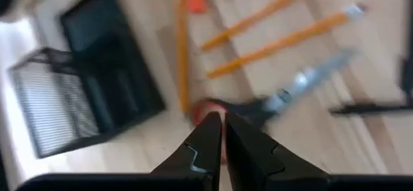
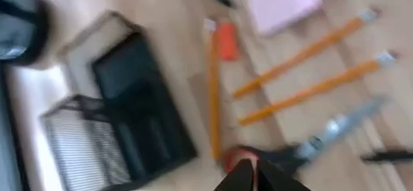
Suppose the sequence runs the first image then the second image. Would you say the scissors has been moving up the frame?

no

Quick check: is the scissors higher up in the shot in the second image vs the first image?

no

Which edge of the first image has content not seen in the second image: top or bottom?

bottom

